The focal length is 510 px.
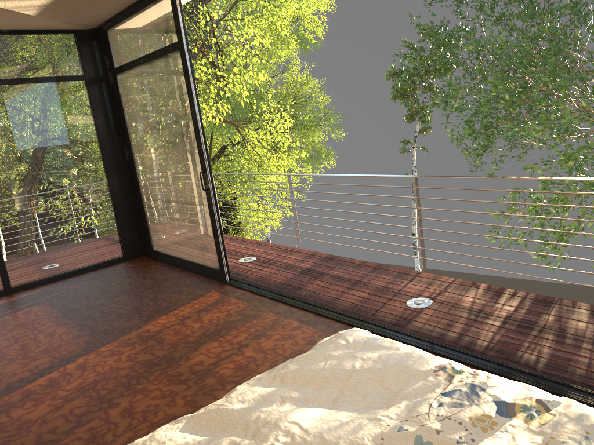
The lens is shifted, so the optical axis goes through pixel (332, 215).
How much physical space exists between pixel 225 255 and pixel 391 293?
160 centimetres

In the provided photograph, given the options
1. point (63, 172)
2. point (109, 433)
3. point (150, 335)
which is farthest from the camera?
point (63, 172)

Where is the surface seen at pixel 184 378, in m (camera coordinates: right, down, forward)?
(-0.83, 0.92, 2.88)

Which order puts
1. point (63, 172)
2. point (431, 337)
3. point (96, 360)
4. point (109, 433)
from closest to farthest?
1. point (109, 433)
2. point (431, 337)
3. point (96, 360)
4. point (63, 172)

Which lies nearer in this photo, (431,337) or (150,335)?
(431,337)

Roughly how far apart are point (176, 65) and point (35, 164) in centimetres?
201

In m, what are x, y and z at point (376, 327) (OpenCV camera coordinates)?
(0.27, 0.70, 3.18)

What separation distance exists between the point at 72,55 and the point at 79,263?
2.16 m

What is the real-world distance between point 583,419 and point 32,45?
5.61 m

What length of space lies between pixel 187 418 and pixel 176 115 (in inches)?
137

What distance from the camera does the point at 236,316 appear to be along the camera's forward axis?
12.1ft

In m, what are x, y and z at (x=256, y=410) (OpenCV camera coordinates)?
(-0.20, 0.52, 1.37)

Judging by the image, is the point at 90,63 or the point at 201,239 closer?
the point at 201,239

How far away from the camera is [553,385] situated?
7.68 feet

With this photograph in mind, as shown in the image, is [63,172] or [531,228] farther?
[63,172]

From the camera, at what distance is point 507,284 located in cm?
2814

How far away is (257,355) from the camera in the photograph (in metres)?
3.03

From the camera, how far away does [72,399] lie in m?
2.80

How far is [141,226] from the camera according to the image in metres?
5.77

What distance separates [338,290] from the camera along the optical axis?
3.91 metres

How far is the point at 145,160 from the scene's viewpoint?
17.0ft

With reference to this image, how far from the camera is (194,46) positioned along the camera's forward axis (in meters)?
10.4

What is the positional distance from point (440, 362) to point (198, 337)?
2253 mm
